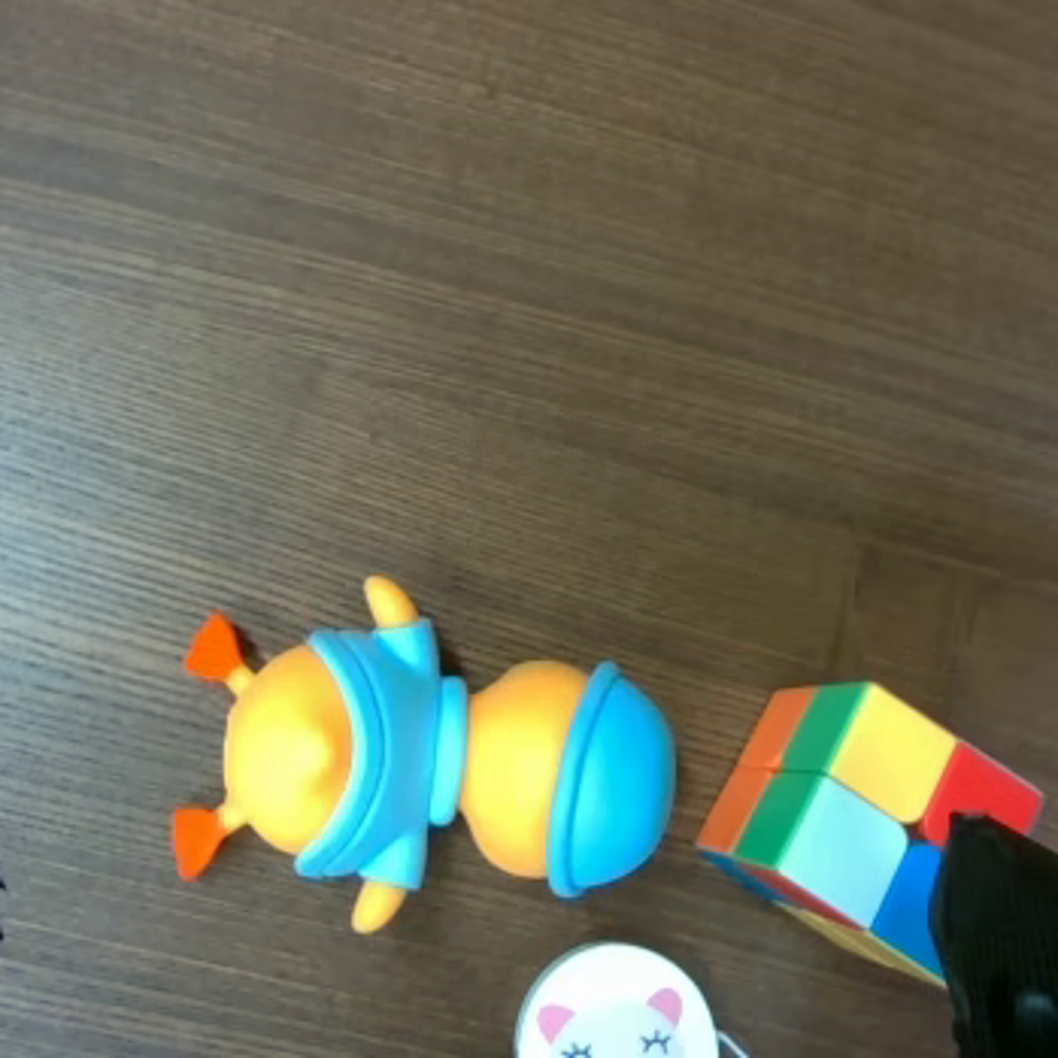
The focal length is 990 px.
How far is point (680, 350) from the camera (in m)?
0.296
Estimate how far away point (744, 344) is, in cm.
29.9
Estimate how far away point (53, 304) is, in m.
0.274
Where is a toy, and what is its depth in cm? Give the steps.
Location: (368, 753)
Endpoints: (231, 712), (657, 842)
Span in pixels = sqrt((657 - 231)^2 + (842 - 712)^2) = 445 px
Actual span: about 10.0 cm
Distance from the camera = focal length * actual span / span in pixels = 990 * 10.0 / 445 = 22.2 cm
